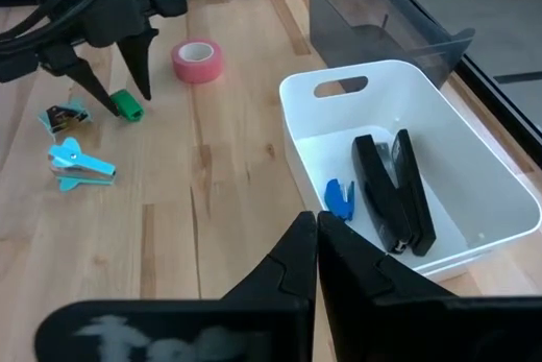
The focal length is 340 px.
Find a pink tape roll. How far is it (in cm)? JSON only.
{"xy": [197, 58], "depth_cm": 43.5}
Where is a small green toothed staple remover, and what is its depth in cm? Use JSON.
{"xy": [125, 104], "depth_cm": 36.9}
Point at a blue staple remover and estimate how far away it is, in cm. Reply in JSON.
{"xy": [340, 198], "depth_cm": 29.9}
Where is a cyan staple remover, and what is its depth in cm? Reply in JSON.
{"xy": [82, 161], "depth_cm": 29.9}
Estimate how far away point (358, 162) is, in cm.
32.0
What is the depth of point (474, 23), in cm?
237.9
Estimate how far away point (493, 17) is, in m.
2.45
